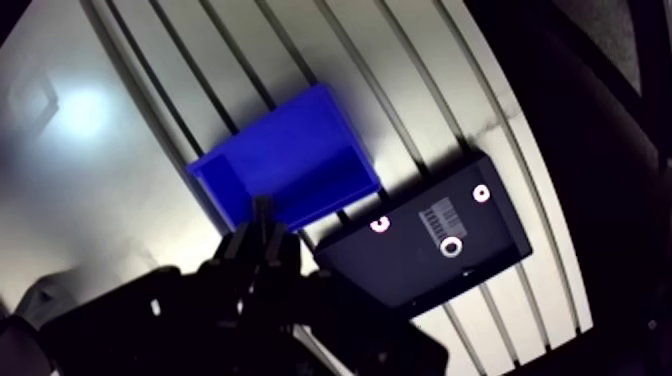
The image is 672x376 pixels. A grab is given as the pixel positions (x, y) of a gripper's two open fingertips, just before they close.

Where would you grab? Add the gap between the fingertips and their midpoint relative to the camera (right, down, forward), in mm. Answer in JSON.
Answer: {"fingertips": [[424, 168], [435, 195]], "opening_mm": 31, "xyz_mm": [99, -16, 379]}

